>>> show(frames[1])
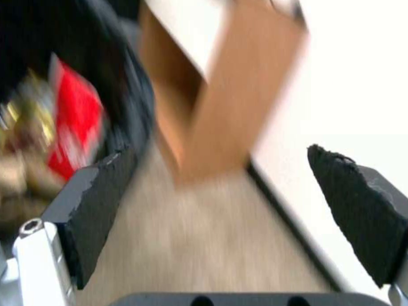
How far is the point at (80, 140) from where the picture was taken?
32.8 cm
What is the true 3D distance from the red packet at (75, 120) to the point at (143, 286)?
29.2 cm
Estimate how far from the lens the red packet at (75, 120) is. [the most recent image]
32.5 cm
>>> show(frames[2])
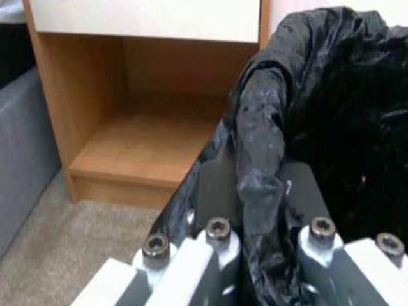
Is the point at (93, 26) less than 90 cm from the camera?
Yes
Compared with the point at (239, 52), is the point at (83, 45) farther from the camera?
No
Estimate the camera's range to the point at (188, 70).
81.8 cm
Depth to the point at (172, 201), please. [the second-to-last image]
63.2 cm
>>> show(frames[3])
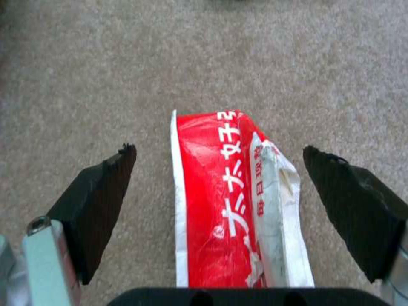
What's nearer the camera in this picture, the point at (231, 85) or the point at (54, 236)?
The point at (54, 236)
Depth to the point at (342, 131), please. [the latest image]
19.7 cm
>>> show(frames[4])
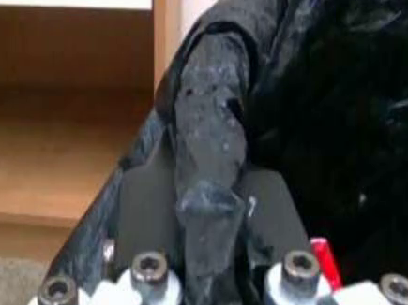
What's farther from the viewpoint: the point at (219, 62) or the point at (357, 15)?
The point at (357, 15)
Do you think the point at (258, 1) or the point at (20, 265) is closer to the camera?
The point at (258, 1)
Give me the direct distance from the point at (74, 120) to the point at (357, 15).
60.5 cm
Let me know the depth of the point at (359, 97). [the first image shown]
57.3 cm
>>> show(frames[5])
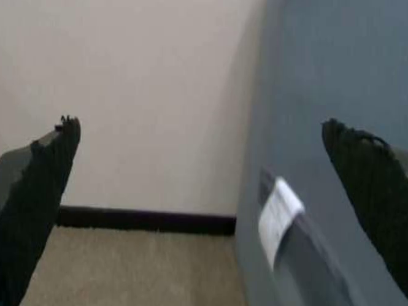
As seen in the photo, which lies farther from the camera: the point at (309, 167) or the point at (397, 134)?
The point at (397, 134)
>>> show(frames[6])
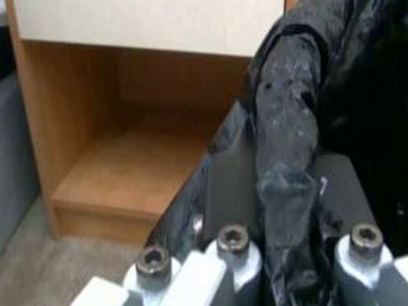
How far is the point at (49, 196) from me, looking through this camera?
68.1 cm
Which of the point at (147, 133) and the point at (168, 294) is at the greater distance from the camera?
The point at (147, 133)
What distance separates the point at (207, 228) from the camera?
10.1 cm
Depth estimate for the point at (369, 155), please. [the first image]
56.1 cm
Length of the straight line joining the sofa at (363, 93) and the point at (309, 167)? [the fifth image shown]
19.3 cm
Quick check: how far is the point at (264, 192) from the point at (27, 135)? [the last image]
71.0 cm
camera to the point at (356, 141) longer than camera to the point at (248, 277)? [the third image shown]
Yes
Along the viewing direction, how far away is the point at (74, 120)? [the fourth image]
72.6 cm
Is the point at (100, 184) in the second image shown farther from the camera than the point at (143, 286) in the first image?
Yes
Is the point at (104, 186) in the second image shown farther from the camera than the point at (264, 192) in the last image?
Yes
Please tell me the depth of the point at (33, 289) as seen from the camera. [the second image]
52.4 cm
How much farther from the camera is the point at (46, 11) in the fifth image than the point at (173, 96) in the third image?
47.3 cm
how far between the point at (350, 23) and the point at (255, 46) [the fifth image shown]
22.4 cm
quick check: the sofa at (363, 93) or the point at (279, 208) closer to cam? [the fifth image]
The point at (279, 208)
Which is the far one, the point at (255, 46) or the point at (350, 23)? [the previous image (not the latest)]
The point at (255, 46)
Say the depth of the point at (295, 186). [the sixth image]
10.1 cm
